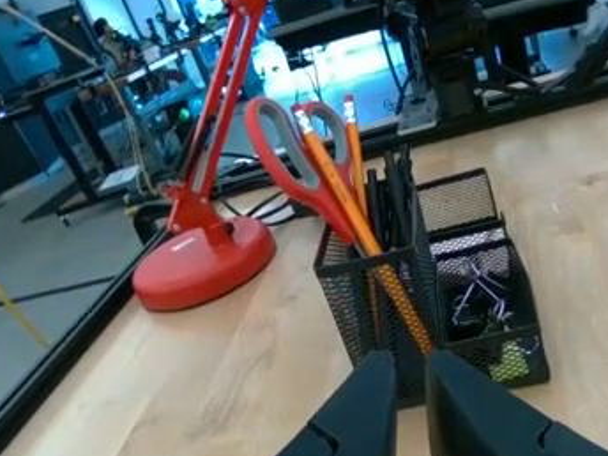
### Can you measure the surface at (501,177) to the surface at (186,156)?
30.5 cm

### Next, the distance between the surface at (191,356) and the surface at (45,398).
13.0 cm

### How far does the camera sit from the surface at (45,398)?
47.7 cm

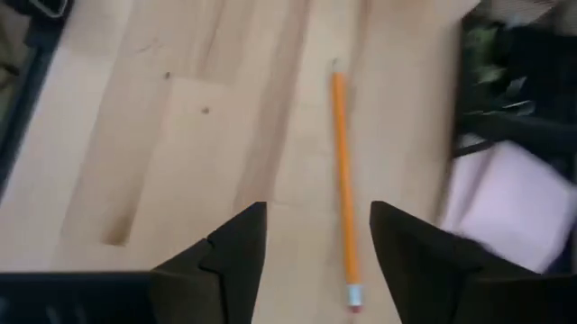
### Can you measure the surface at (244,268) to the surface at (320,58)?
19.4 cm

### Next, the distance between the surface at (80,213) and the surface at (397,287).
21.1 cm

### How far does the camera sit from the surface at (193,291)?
4.6 cm

